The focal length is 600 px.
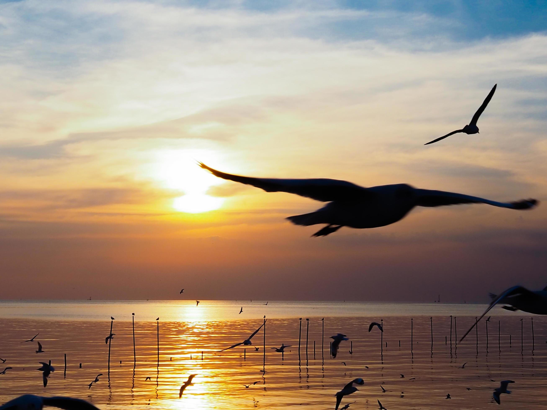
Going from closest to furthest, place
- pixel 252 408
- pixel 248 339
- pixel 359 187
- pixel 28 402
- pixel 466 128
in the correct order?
pixel 28 402 < pixel 359 187 < pixel 466 128 < pixel 248 339 < pixel 252 408

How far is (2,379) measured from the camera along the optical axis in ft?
207

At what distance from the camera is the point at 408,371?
72.9 m

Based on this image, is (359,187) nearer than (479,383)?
Yes

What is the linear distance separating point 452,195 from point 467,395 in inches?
2153

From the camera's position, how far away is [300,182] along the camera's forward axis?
704 centimetres

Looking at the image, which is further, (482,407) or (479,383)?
(479,383)

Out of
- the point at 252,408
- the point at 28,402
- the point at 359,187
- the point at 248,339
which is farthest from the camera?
the point at 252,408

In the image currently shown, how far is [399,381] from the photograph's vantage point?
214 feet

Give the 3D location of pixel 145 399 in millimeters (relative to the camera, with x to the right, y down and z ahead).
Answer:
(-11578, 17546, 54659)

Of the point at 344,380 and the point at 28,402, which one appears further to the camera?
the point at 344,380

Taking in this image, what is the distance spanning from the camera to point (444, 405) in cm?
5197

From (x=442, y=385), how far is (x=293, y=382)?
51.6ft

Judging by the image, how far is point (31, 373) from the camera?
6882 centimetres

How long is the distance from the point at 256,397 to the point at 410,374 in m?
23.5

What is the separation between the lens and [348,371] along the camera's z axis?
73124mm

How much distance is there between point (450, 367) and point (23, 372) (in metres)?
52.5

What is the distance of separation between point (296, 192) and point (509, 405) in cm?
5236

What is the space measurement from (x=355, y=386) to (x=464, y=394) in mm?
11439

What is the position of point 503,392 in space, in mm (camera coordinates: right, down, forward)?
(12208, 9939, 32029)

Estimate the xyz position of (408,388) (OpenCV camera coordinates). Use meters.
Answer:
(13.52, 18.39, 60.56)

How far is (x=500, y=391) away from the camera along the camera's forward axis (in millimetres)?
31842

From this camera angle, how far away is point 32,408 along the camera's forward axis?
6047 millimetres
